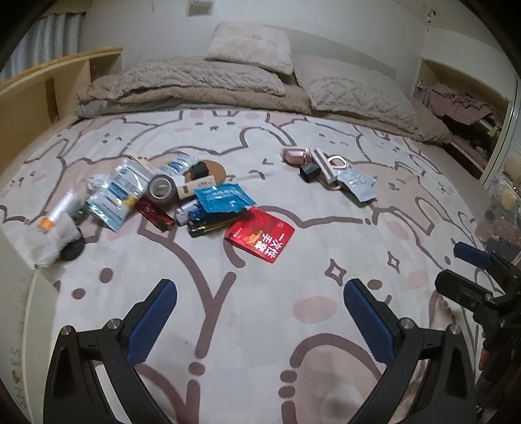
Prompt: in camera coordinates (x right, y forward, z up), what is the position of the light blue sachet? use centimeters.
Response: (16.9, 31.3, 6.8)

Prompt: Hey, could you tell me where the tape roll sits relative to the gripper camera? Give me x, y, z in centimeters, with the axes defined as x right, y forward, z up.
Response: (-13.0, 24.4, 4.6)

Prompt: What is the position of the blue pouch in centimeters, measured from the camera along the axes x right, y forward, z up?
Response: (-4.4, 24.5, 3.4)

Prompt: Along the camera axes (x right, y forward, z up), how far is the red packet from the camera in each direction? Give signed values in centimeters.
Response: (0.3, 23.8, -1.2)

